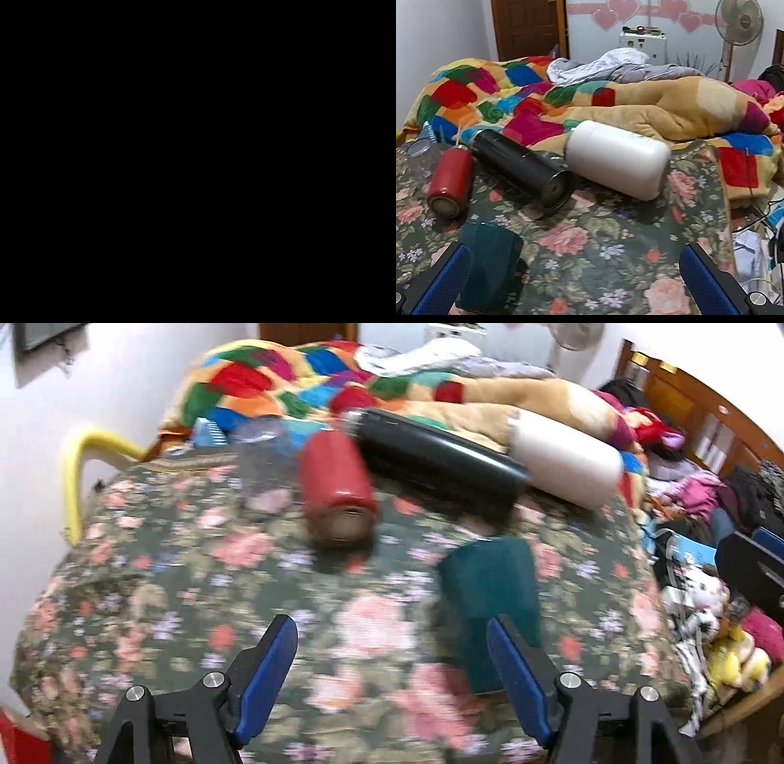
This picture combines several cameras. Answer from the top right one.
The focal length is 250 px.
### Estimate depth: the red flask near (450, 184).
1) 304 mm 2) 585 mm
1

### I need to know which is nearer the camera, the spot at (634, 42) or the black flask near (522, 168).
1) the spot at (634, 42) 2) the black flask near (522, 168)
2

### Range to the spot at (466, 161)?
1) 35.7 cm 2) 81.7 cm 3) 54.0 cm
1

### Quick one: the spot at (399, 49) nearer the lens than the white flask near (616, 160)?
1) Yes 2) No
2

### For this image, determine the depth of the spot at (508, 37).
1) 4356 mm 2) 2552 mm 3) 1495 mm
2

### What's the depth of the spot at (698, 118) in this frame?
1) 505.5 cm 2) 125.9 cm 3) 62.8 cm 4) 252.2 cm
3

